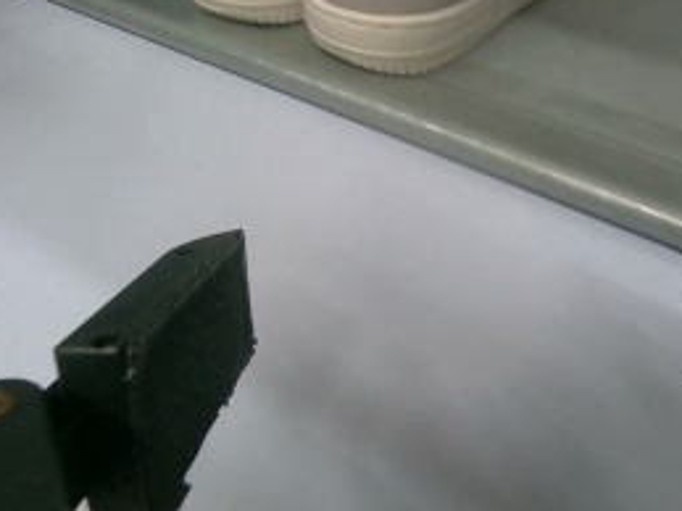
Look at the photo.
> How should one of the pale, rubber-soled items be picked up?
Grip its sides gently and lift.
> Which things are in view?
A pair of pale shoes, a grey-green shelf or tray, a white surface and a dark gripper finger.
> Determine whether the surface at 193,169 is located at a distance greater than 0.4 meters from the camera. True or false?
false
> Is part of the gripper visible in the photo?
Yes, a dark gripper finger is visible.
